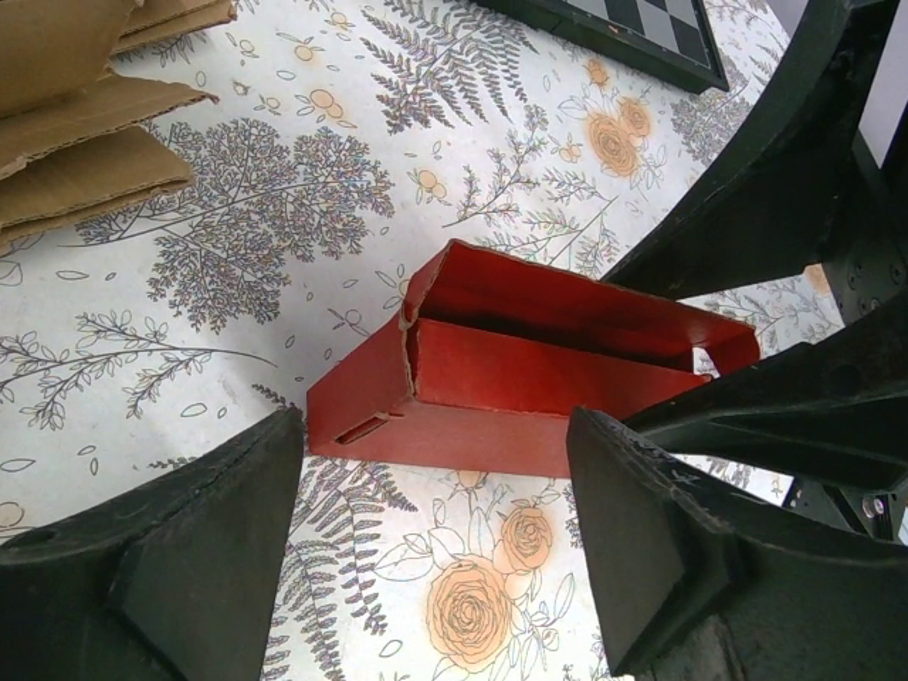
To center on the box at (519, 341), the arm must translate right.
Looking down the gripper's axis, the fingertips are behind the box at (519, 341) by 3.6 centimeters.
